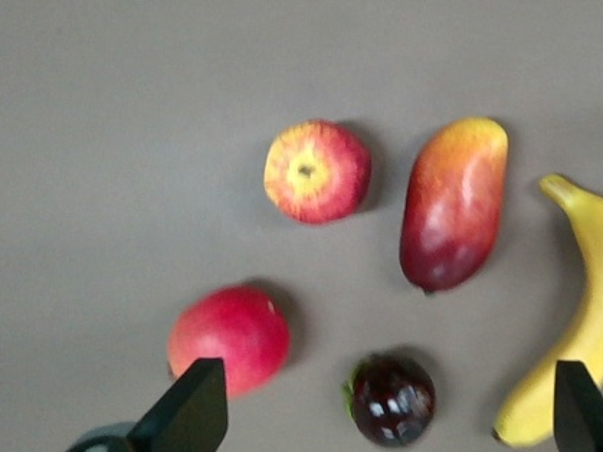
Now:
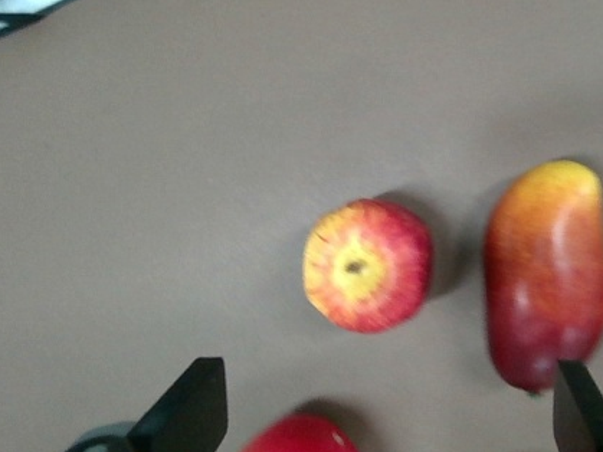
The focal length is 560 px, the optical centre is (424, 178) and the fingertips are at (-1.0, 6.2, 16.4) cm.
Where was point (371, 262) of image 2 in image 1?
[319, 168]
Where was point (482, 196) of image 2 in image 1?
[418, 136]
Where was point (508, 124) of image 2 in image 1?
[449, 83]
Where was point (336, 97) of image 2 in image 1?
[314, 35]
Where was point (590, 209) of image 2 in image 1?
[496, 158]
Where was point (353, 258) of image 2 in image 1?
[305, 162]
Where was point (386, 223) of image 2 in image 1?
[336, 140]
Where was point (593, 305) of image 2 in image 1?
[484, 231]
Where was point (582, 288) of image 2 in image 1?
[477, 216]
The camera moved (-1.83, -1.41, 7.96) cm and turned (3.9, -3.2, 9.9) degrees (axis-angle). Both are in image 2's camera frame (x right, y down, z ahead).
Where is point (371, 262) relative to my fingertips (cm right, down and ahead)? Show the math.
In image 1: (319, 168)
Lens distortion: small
Corrected for the turn = (319, 168) rotated by (-3.9, 3.2, -9.9) degrees = (354, 221)
Parallax in y = 221 - 262 = -41 px
Pixels from centre = 221 - 178 = 43 px
Depth = (focal length · move down - pixels from centre · move ahead) / parallax = (560 · (-1.41) - 43 · 7.96) / (-41) = (-789.6 - 342.28) / (-41) = -1131.88 / (-41) = 27.6 cm
Right of the camera = (x - centre x) · depth / focal length = (371 - 424) · 27.6 / 560 = -2.6 cm
Down from the camera = (y - centre y) · depth / focal length = (262 - 178) · 27.6 / 560 = 4.1 cm
From the fingertips = (right, down, depth) - fingertips = (-2.6, 4.1, 27.6) - (-1.0, 6.2, 16.4) = (-1.6, -2.1, 11.2) cm
Would closing now pinch that exact spot? no
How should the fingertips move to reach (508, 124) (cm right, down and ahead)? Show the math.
In image 1: (449, 83)
Lens distortion: small
Corrected for the turn = (449, 83) rotated by (-3.9, 3.2, -9.9) degrees = (467, 116)
Parallax in x = 467 - 508 = -41 px
Pixels from centre = 467 - 424 = 43 px
Depth = (focal length · move right - pixels from centre · move ahead) / parallax = (560 · (-1.83) - 43 · 7.96) / (-41) = (-1024.8 - 342.28) / (-41) = -1367.08 / (-41) = 33.3 cm
Right of the camera = (x - centre x) · depth / focal length = (508 - 424) · 33.3 / 560 = 5.0 cm
Down from the camera = (y - centre y) · depth / focal length = (124 - 178) · 33.3 / 560 = -3.2 cm
From the fingertips = (right, down, depth) - fingertips = (5.0, -3.2, 33.3) - (-1.0, 6.2, 16.4) = (6.0, -9.4, 16.9) cm
Would closing now pinch that exact spot? no
